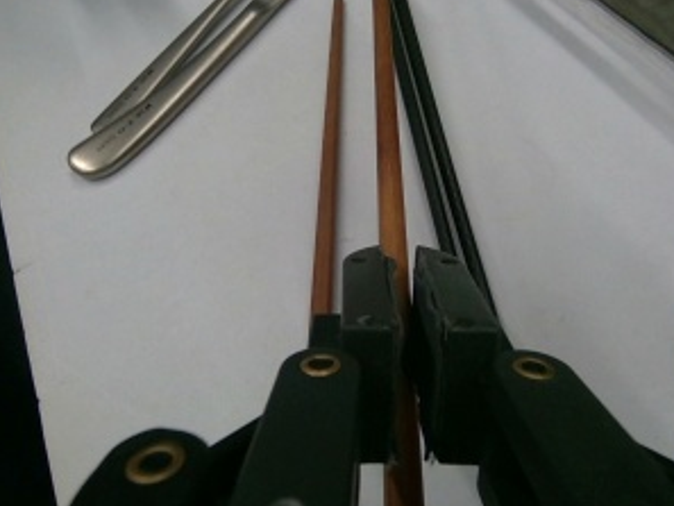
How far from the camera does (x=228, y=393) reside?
0.15m

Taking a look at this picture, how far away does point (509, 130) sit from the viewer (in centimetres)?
18.4

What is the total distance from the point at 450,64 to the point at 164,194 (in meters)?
0.13

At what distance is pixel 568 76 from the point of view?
7.64 inches

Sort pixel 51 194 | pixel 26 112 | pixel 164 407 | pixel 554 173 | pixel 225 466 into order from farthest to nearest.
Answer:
pixel 26 112
pixel 51 194
pixel 554 173
pixel 164 407
pixel 225 466

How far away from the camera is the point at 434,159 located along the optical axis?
7.07 inches

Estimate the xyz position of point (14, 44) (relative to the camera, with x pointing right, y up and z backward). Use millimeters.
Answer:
(-157, 102, -241)

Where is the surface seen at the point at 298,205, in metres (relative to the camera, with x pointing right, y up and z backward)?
(-0.014, 0.017, -0.178)

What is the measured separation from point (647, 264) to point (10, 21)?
306mm

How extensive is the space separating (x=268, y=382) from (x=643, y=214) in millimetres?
133

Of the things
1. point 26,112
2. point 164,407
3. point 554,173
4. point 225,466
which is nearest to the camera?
point 225,466

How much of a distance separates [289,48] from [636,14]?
14.6cm

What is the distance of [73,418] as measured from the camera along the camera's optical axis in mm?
148

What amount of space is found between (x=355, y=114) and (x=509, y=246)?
0.08 meters

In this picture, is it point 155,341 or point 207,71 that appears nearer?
point 155,341

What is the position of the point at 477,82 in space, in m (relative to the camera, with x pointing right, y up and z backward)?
(0.057, 0.069, -0.198)

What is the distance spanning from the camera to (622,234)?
157 mm

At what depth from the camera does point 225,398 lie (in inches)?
5.74

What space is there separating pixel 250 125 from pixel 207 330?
0.285 ft

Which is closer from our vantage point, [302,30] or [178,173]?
[178,173]

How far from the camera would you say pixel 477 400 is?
0.07 m

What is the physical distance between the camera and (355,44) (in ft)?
0.71
